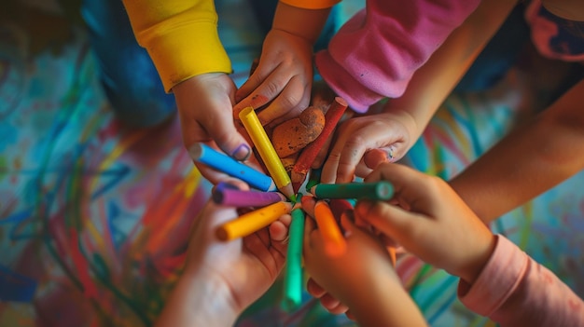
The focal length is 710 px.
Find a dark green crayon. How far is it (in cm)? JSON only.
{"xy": [354, 190], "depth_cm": 52.8}
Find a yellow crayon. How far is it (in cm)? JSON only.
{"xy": [267, 152], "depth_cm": 60.9}
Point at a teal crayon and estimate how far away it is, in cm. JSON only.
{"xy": [294, 263], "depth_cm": 51.1}
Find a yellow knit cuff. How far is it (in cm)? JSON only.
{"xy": [187, 52], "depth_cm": 64.5}
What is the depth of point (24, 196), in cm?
77.6
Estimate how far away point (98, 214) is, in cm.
77.2
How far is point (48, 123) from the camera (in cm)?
80.3
